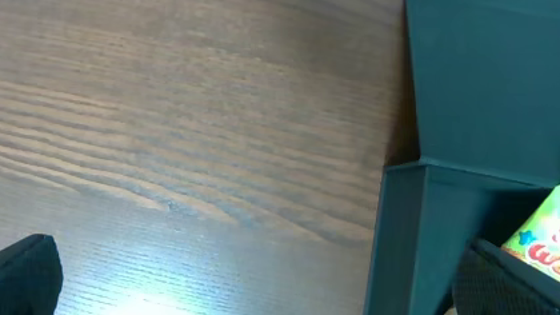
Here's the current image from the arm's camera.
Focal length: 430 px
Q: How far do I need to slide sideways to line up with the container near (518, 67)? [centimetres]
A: right by 22 centimetres
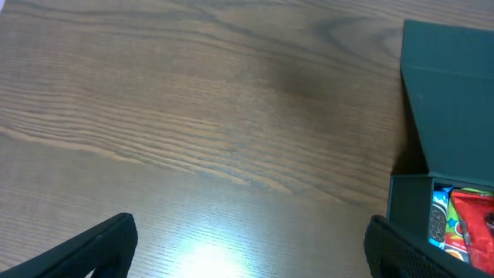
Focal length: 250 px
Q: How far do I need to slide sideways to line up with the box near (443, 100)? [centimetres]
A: right by 26 centimetres
